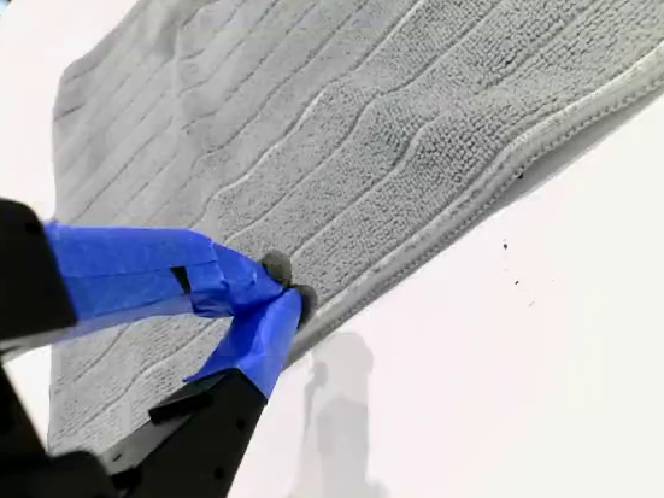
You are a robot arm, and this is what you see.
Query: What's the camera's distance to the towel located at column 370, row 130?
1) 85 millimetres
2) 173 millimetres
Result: 2
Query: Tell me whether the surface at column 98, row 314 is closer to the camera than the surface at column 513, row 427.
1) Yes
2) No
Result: 1
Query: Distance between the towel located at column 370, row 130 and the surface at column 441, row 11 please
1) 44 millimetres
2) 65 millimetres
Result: 1
